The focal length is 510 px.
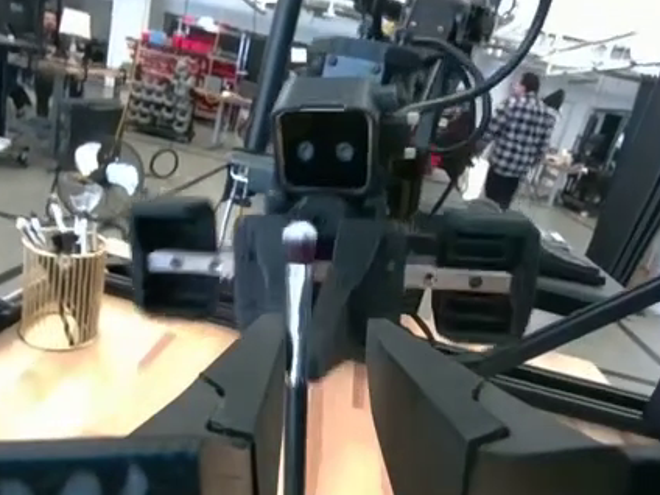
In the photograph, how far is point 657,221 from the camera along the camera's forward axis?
3531 millimetres

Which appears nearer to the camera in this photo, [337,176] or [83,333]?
[337,176]

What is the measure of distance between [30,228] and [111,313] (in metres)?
0.146

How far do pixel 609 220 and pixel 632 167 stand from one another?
0.389m

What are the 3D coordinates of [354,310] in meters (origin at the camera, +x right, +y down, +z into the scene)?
(0.009, 0.025, 0.199)

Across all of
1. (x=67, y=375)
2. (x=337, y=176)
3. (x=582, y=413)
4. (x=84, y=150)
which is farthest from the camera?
(x=84, y=150)

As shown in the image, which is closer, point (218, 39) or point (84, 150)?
point (84, 150)

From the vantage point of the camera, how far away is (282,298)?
19.5 cm

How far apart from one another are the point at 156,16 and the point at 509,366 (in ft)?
15.484

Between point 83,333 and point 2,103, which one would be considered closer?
point 83,333

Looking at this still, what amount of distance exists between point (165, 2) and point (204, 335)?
4.618m

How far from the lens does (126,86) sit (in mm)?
4263

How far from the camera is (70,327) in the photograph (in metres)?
0.480

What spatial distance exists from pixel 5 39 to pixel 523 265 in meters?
4.316

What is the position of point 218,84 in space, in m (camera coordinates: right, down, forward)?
(-1.037, -1.507, 4.603)

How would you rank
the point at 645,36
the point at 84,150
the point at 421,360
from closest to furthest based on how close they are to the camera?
the point at 421,360, the point at 84,150, the point at 645,36

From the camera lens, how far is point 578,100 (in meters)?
4.429

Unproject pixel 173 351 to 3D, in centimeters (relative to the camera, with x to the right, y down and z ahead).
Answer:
(-16.7, 11.0, 52.3)

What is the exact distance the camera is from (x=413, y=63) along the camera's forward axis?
0.288 metres

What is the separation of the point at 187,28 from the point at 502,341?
487.4 cm

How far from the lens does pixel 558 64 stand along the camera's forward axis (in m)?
4.496

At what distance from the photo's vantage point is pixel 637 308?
0.561 m

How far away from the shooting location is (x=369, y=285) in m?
0.206
